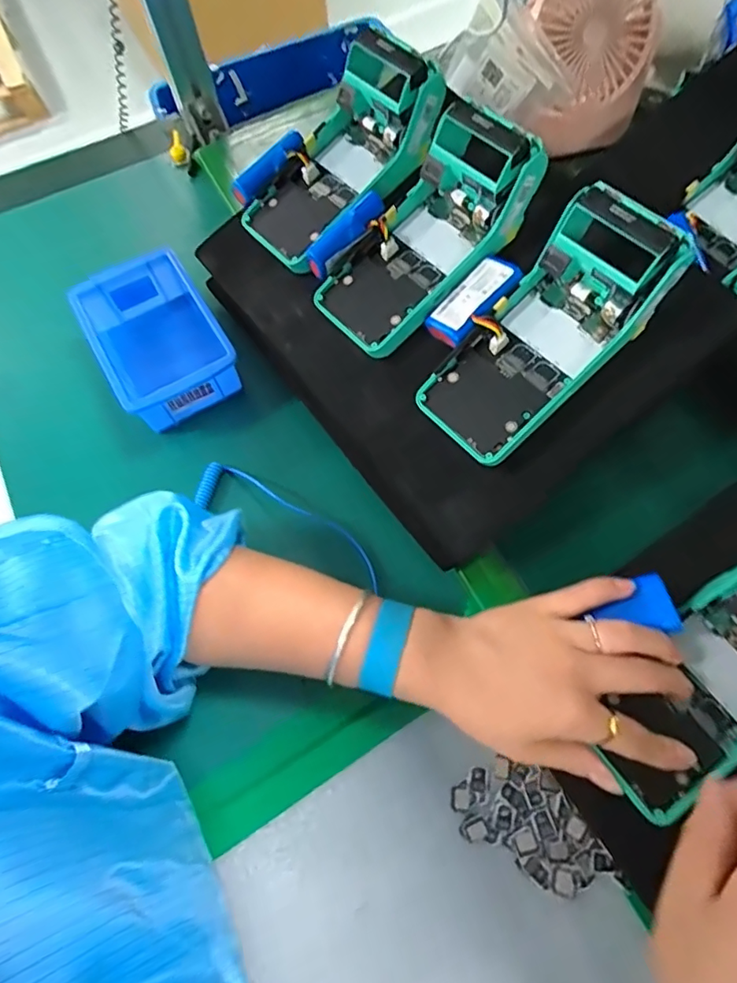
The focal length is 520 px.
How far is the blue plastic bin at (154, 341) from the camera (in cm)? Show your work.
Opposite edges: (118, 265), (197, 414)
Actual size ≈ 14.7 cm
Size in pixels = √((197 - 118)² + (414 - 265)²) = 169 px
Distance from the camera = focal length · actual size / size in pixels = 520 · 14.7 / 169 = 45.2 cm
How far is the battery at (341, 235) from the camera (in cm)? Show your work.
Opposite edges: (378, 194), (311, 271)
Actual size ≈ 7.6 cm
Size in pixels = √((378 - 311)² + (271 - 194)²) = 102 px
Distance from the camera = focal length · actual size / size in pixels = 520 · 7.6 / 102 = 38.7 cm
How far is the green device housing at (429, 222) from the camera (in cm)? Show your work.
Opposite edges: (514, 127), (355, 346)
Actual size ≈ 19.4 cm
Size in pixels = √((514 - 355)² + (346 - 127)²) = 271 px
Distance from the camera = focal length · actual size / size in pixels = 520 · 19.4 / 271 = 37.2 cm
